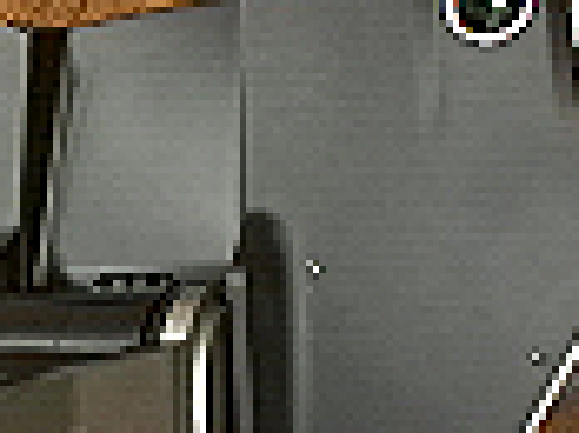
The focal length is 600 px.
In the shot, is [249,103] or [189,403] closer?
[189,403]

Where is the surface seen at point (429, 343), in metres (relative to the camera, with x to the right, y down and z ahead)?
(0.087, 0.080, 0.388)

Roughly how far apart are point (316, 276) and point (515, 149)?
15.0 centimetres

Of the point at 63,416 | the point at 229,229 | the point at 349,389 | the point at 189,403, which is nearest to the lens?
the point at 63,416

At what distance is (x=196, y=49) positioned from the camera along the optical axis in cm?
48.3

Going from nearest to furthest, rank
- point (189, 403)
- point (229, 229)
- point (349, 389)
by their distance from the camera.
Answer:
point (189, 403), point (349, 389), point (229, 229)

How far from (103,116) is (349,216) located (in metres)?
0.23

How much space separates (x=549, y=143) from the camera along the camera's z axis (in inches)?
15.46

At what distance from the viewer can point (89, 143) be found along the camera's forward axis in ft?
1.61

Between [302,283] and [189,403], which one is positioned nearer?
[189,403]

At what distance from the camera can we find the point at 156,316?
34.2 centimetres

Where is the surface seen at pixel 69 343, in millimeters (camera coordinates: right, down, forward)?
(-120, 69, 319)

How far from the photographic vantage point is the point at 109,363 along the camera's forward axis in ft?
0.89

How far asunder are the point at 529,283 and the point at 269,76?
0.22 meters

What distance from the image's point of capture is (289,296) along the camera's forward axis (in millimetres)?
402

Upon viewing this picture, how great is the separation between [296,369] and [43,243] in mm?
241

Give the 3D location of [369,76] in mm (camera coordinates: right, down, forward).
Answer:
(54, -96, 416)

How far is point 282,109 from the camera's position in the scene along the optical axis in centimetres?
42.5

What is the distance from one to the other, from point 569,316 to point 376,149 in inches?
6.11

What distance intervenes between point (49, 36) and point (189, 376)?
33.6 centimetres

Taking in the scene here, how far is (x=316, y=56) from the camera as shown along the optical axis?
42.4cm

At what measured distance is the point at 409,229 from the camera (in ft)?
1.31

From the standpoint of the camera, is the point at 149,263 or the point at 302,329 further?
the point at 149,263
